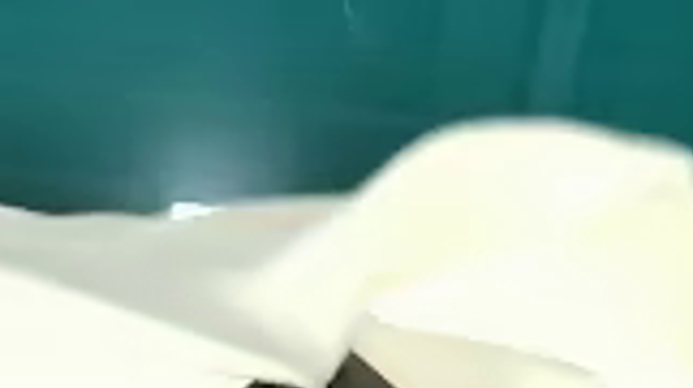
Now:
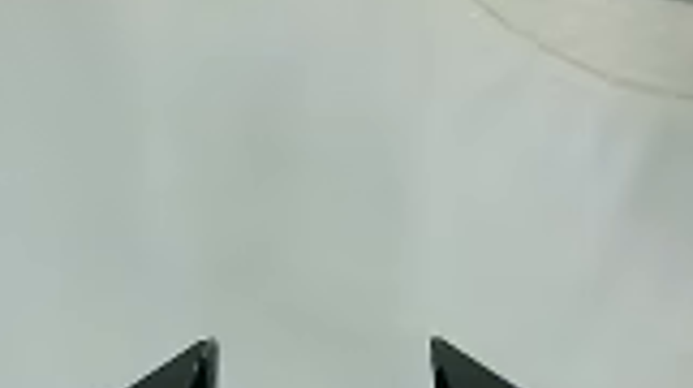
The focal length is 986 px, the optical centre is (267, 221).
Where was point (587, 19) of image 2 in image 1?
out of view
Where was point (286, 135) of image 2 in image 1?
out of view
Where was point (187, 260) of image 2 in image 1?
out of view
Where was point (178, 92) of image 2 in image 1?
out of view
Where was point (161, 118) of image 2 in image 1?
out of view
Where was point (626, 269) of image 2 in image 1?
out of view
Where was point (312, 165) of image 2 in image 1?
out of view
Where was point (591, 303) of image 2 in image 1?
out of view
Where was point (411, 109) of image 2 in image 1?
out of view
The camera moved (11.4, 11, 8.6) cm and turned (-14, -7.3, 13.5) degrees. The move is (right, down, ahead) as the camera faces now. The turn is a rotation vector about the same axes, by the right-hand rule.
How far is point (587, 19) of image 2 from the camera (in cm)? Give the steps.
In image 1: out of view, so can't triangulate
Depth ≈ 25.3 cm
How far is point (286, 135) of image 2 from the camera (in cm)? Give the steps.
In image 1: out of view, so can't triangulate
Depth ≈ 29.0 cm
